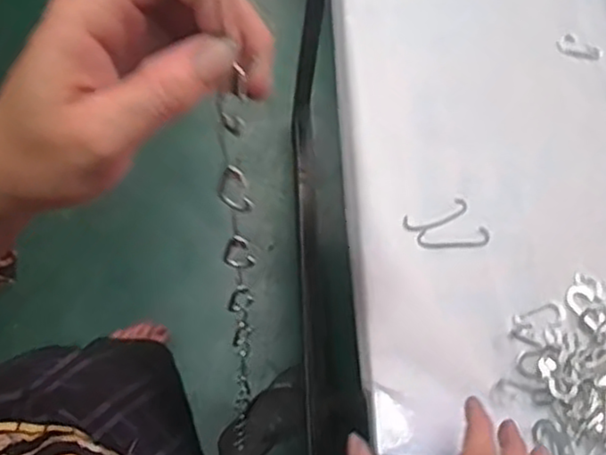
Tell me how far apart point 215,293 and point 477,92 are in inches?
33.73

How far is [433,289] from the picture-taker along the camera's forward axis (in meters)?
0.525

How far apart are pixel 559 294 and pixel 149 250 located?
2.961ft

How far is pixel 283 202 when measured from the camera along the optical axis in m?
1.385

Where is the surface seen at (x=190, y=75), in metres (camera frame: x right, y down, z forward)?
(-0.038, -0.051, 0.234)

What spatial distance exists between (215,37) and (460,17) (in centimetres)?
44.4

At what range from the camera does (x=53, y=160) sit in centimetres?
23.4

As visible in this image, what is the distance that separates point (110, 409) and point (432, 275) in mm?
290

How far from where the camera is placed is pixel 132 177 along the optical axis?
1238 millimetres

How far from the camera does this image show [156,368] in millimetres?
709

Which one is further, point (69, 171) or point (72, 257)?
point (72, 257)

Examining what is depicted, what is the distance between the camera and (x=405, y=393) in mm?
495

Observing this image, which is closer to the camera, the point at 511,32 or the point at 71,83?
the point at 71,83

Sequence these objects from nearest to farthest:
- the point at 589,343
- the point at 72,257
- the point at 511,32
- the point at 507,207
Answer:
1. the point at 589,343
2. the point at 507,207
3. the point at 511,32
4. the point at 72,257

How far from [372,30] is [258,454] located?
84.7 cm

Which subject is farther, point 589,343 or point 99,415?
point 99,415

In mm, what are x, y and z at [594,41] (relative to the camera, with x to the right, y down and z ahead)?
(252, -161, 622)

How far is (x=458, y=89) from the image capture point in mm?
595

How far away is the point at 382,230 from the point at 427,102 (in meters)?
0.124

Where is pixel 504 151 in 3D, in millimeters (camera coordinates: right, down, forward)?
(161, -61, 571)

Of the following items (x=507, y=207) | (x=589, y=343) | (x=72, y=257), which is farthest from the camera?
(x=72, y=257)

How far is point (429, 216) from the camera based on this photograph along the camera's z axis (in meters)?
0.543

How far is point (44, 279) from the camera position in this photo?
1.202 m
